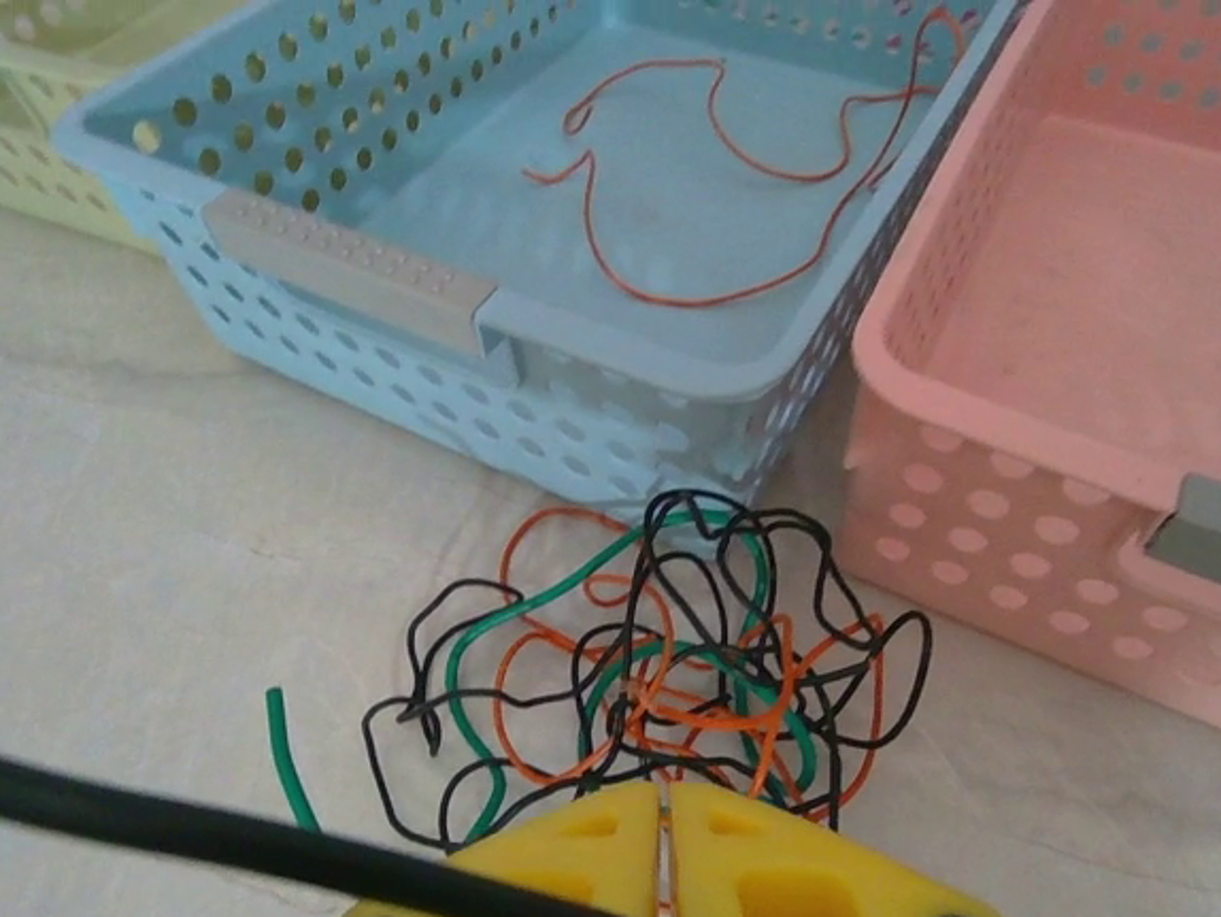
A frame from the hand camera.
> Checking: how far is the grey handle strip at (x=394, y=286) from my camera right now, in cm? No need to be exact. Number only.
18
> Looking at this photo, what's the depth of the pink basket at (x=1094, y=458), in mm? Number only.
150
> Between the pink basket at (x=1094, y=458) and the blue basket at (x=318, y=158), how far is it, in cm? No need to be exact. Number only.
27
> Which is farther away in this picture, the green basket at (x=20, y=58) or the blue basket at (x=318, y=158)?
blue basket
